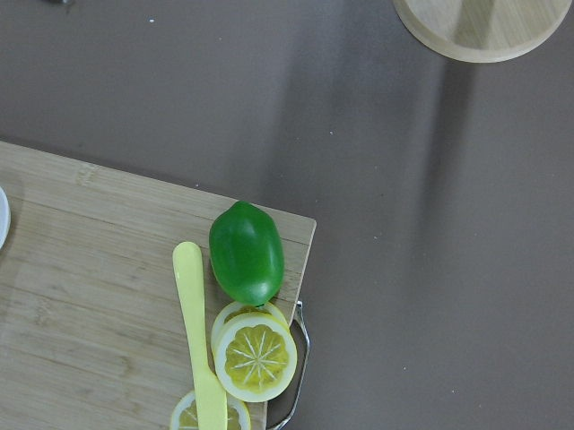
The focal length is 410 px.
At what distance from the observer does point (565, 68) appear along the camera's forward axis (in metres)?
0.335

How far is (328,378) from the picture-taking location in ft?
1.049

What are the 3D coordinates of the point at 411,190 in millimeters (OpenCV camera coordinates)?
(99, -19, 331)

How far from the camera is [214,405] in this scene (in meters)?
0.296

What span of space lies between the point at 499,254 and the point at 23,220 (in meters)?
0.375

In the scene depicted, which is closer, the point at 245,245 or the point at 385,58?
the point at 245,245

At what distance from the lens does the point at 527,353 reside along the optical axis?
1.033 ft

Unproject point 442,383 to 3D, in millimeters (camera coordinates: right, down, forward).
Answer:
(119, 130, 315)

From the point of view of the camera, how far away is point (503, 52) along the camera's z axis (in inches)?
13.11

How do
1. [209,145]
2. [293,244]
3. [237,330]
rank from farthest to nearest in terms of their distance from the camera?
[209,145], [293,244], [237,330]

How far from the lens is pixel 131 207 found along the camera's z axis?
12.78 inches

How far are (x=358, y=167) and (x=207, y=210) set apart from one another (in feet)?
0.411

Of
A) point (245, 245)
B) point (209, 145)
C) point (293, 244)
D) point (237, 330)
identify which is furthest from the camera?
point (209, 145)

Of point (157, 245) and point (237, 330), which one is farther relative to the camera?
point (157, 245)

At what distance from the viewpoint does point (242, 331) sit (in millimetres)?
294

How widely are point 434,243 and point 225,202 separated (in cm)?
16.7

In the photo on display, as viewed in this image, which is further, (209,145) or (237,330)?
(209,145)

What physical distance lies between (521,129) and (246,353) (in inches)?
10.90

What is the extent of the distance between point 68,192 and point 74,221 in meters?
0.024

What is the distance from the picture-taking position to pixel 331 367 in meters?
0.320

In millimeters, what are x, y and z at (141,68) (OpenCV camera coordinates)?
(-124, -124, 353)

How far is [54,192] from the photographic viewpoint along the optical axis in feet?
1.079
